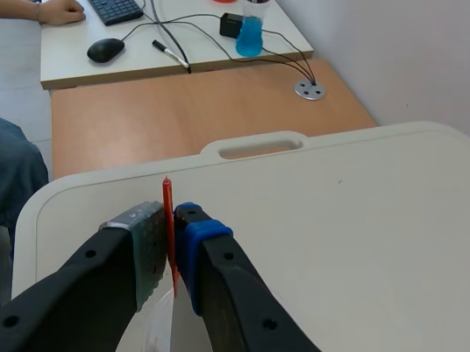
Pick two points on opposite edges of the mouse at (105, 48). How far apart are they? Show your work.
Real size ≈ 5.5 cm
Edge pixels: (98, 40), (113, 57)
Apparent size = √((113 − 98)² + (57 − 40)²) = 23 px
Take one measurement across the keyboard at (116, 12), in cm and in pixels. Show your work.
Real size ≈ 12.4 cm
Edge pixels: (97, 12), (142, 12)
Apparent size = 142 − 97 = 45 px
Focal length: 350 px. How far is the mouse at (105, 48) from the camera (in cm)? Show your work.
Distance = focal length × real size / apparent size = 350 × 5.5 / 23 = 83.7 cm
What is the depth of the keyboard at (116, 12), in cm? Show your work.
Distance = focal length × real size / apparent size = 350 × 12.4 / 45 = 96.4 cm
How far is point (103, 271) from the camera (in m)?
0.086
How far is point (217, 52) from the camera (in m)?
0.869
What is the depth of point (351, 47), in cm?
78.7
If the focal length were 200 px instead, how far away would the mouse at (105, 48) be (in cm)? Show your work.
Distance = focal length × real size / apparent size = 200 × 5.5 / 23 = 47.8 cm
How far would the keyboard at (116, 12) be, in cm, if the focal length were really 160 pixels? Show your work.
Distance = focal length × real size / apparent size = 160 × 12.4 / 45 = 44.1 cm
